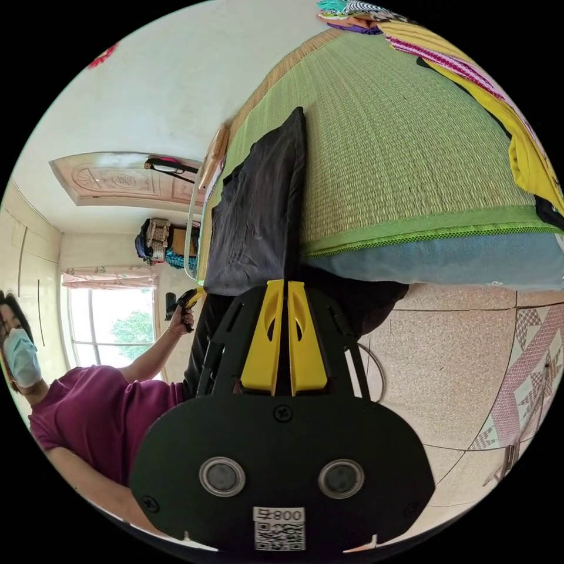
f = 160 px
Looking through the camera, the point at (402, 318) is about 555 mm away.
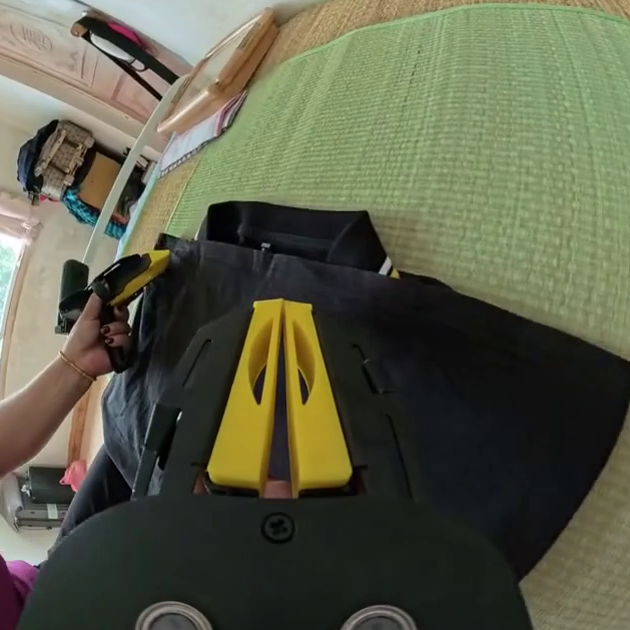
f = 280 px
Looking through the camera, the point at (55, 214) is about 1779 mm away.
